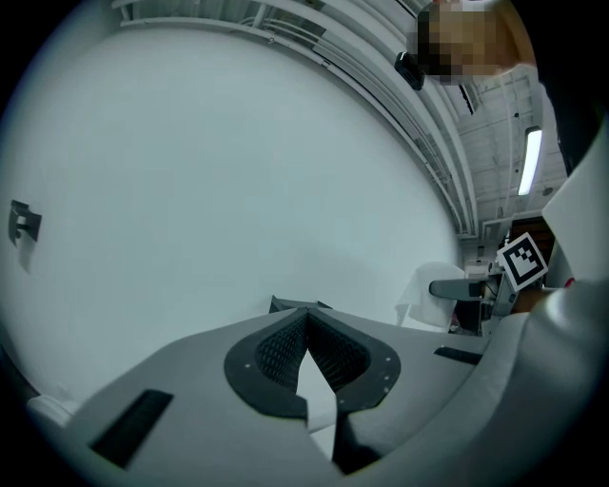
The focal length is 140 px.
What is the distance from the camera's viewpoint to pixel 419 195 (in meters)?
1.114

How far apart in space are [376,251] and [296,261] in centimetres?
44.1

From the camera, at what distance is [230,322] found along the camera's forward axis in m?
0.350

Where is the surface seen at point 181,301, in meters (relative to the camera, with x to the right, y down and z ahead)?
(-0.327, 0.157, 0.292)

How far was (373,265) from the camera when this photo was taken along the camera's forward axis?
66.1cm

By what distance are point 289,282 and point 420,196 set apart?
4.721ft

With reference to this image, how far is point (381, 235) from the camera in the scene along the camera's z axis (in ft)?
2.334

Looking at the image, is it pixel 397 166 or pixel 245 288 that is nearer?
pixel 245 288

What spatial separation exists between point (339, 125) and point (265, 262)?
0.788 m

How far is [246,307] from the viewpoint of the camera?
37.8cm

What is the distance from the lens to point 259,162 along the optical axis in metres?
0.422

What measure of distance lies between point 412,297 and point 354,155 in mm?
723

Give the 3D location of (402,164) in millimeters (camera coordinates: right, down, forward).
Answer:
(811, -656, 993)

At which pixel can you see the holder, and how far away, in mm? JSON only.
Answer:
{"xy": [284, 305], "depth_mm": 391}

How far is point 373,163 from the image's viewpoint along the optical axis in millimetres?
748

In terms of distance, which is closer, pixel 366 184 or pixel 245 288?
pixel 245 288

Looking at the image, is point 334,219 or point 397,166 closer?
point 334,219

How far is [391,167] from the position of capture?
0.869m
